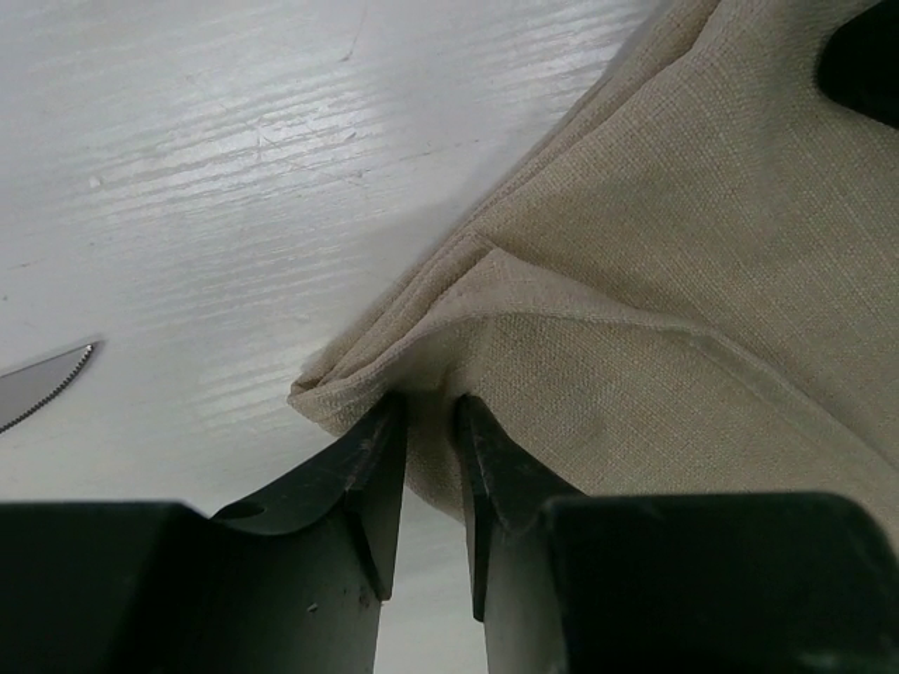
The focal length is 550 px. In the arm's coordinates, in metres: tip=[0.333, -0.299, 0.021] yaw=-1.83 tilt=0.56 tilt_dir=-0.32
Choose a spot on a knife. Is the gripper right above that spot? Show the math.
Knife: at (30, 386)
Where the gripper would land: (431, 401)
Offset right in the image ≈ -0.112 m
Offset up in the image ≈ 0.005 m
Image right, in the arm's axes = (cos(yaw), sin(yaw)) = (cos(-1.83), sin(-1.83)) = (-0.256, -0.967)
Image up, in the arm's axes = (-sin(yaw), cos(yaw)) = (0.967, -0.256)
Move = offset right · image right + offset up · image up = -0.112 · (-0.256, -0.967) + 0.005 · (0.967, -0.256) = (0.034, 0.107) m
Goal = tip + move = (0.333, -0.299) + (0.034, 0.107) = (0.367, -0.192) m
Distance to move = √(0.034² + 0.107²) = 0.112 m
Lined up (within 0.02 m)? 0.112 ≥ 0.02, so no
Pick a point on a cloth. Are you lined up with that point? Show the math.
Cloth: at (666, 305)
Where the gripper would land: (431, 401)
Offset right in the image ≈ 0.062 m
Offset up in the image ≈ 0.027 m
Image right, in the arm's axes = (cos(yaw), sin(yaw)) = (cos(-1.83), sin(-1.83)) = (-0.256, -0.967)
Image up, in the arm's axes = (-sin(yaw), cos(yaw)) = (0.967, -0.256)
Move = offset right · image right + offset up · image up = 0.062 · (-0.256, -0.967) + 0.027 · (0.967, -0.256) = (0.010, -0.067) m
Goal = tip + move = (0.333, -0.299) + (0.010, -0.067) = (0.343, -0.366) m
Distance to move = √(0.010² + (-0.067)²) = 0.068 m
Lined up (within 0.02 m)? 0.068 ≥ 0.02, so no
